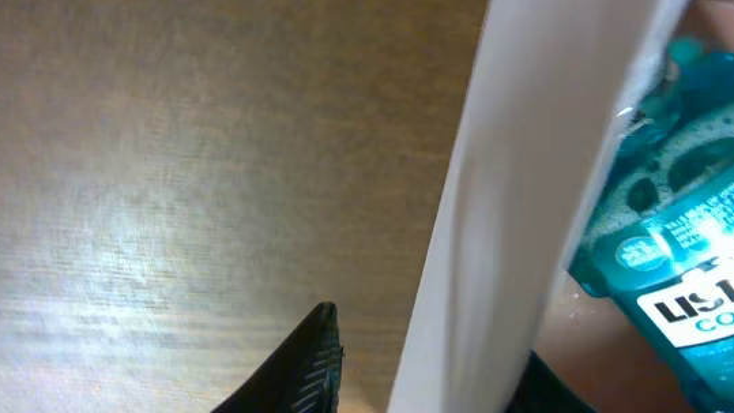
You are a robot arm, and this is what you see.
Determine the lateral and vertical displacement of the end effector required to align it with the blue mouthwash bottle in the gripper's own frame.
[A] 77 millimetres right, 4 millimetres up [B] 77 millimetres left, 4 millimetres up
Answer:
A
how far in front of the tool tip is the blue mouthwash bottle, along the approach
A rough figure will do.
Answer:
20 millimetres
